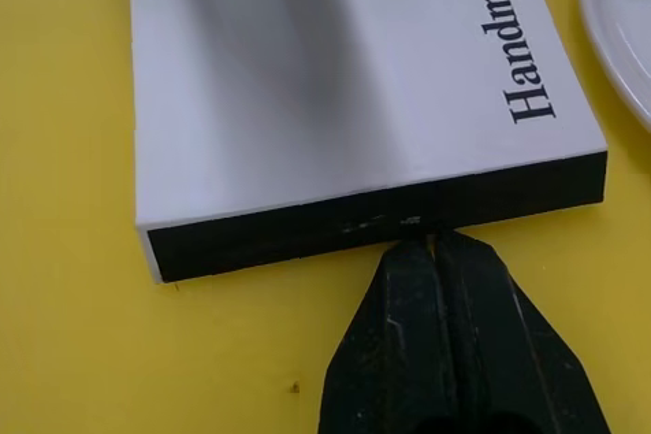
From the camera, how far is the black striking strip at pixel (401, 212)? A rough figure will do.
Answer: About 9 cm.
I'm curious how long the black striking strip at pixel (401, 212) is. A rough figure will do.
Answer: 8 cm, roughly.
